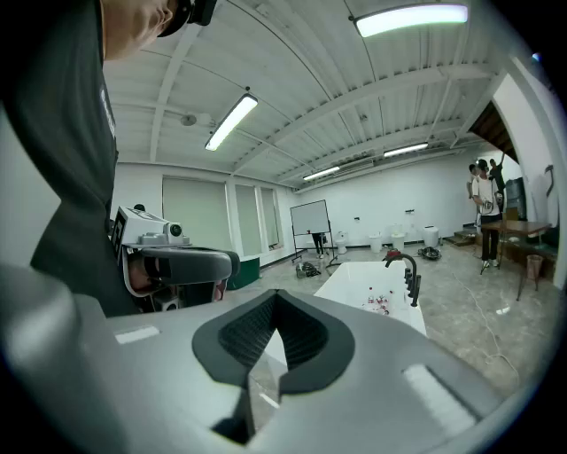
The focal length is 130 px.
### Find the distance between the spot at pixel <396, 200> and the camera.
about 3621 mm

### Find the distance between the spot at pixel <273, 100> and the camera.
about 1540 mm

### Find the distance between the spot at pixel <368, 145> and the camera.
about 2729 mm

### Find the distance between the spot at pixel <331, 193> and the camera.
about 5066 mm

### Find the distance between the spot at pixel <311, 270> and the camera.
about 2900 mm

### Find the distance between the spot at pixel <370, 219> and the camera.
about 4221 mm

